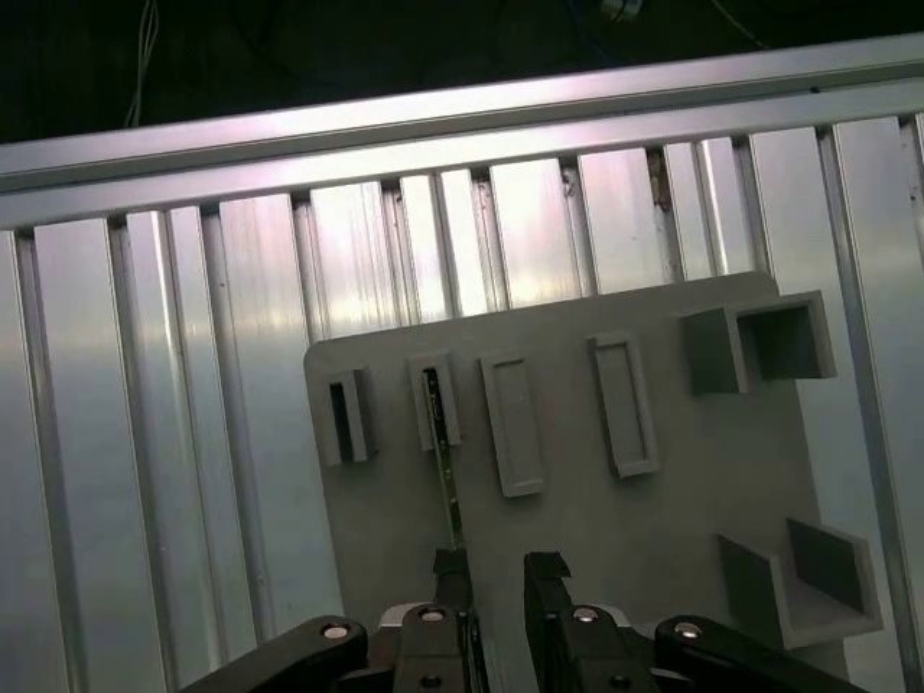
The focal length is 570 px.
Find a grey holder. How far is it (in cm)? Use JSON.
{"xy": [803, 595], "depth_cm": 22.7}
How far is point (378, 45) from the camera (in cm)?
107.0
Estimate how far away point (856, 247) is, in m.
0.257
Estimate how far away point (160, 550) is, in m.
0.242
